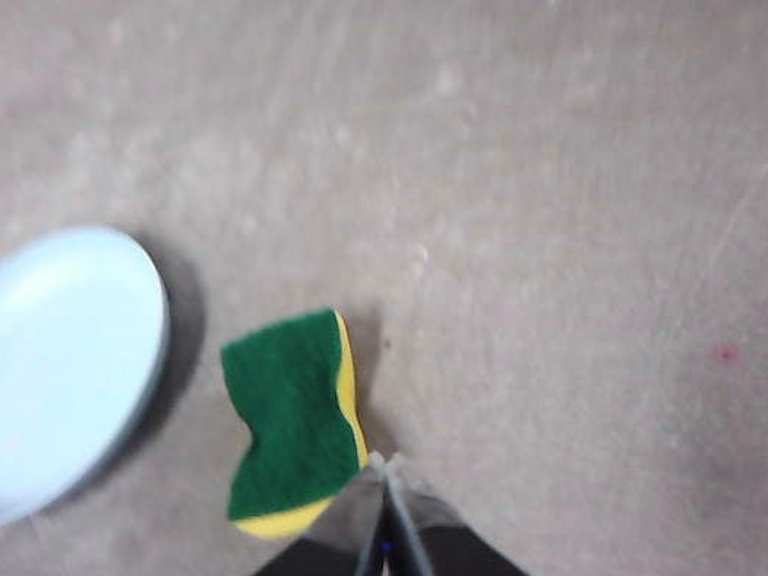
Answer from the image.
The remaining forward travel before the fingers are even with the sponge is 18.4 centimetres.
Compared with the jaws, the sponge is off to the left.
